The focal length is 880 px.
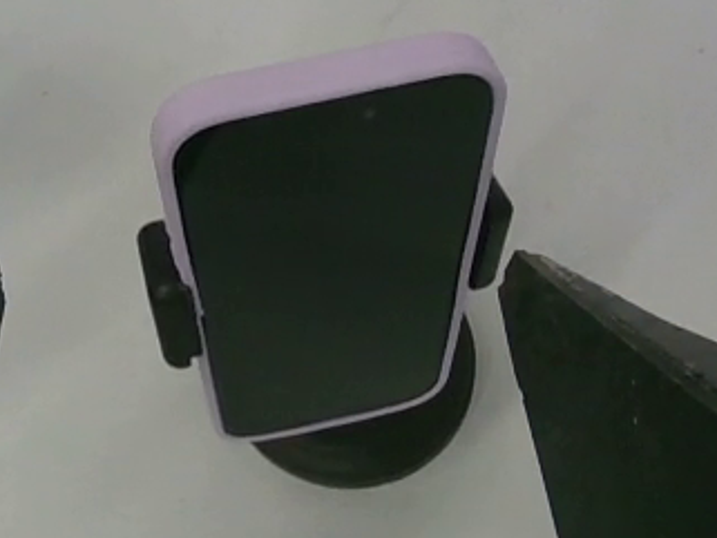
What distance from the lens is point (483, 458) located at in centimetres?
38.5

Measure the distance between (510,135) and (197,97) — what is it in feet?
1.001

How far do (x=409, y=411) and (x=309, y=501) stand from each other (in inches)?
2.23

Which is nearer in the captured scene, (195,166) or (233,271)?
(195,166)

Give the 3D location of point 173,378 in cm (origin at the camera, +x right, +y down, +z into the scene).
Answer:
(-8.6, 5.0, 40.5)

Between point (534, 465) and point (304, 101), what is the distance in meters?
0.251

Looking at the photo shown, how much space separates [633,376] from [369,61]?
0.314 feet

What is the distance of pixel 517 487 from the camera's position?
37.9cm

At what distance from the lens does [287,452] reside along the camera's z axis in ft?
1.237

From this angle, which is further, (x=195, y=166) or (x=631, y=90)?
(x=631, y=90)

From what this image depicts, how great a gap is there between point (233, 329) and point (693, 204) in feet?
0.929

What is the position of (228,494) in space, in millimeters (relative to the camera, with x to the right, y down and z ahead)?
(-56, 96, 381)

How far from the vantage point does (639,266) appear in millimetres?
421

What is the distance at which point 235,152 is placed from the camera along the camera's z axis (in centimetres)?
18.0

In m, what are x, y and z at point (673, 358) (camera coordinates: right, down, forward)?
(0.035, 0.010, 0.103)

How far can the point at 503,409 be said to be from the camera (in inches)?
15.50

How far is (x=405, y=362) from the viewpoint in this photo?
27.7cm

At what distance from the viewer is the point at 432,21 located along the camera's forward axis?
492 mm

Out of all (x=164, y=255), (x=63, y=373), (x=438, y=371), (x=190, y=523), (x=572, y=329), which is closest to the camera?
(x=572, y=329)

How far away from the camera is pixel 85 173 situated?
1.497 feet

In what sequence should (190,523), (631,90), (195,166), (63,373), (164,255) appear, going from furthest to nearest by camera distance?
(631,90), (63,373), (190,523), (164,255), (195,166)

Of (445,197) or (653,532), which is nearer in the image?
(653,532)

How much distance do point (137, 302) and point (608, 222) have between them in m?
0.230
